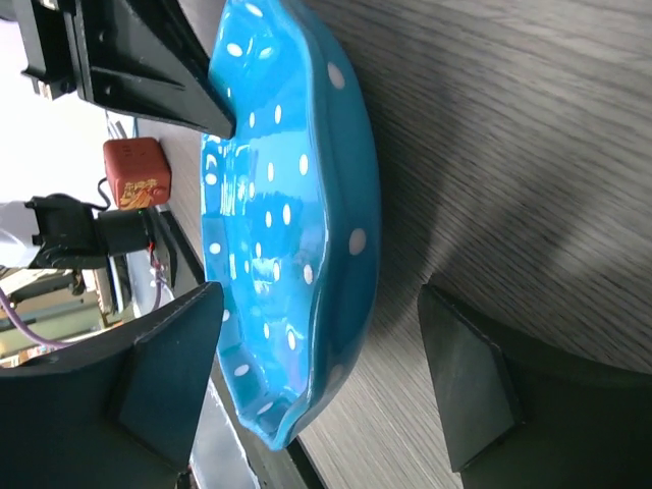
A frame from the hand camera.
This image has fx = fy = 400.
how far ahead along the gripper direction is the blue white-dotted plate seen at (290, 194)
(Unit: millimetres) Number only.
61
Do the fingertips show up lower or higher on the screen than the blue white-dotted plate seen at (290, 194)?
lower
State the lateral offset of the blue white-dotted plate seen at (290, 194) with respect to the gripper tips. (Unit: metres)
left by 0.015
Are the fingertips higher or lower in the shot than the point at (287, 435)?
higher
